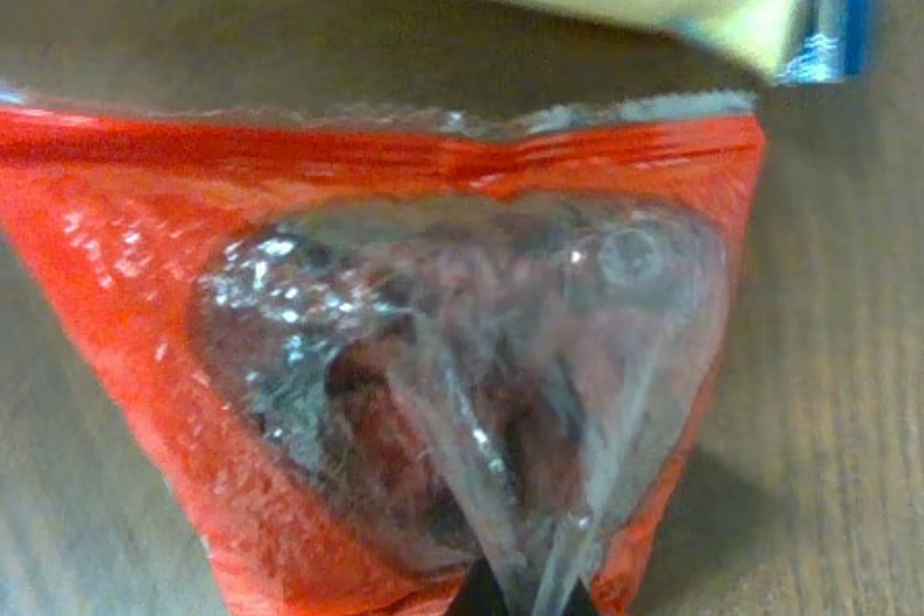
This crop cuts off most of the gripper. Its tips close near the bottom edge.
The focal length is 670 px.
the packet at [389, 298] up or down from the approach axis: up
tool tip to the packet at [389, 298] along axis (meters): 0.03
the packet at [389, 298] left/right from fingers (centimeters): left 2
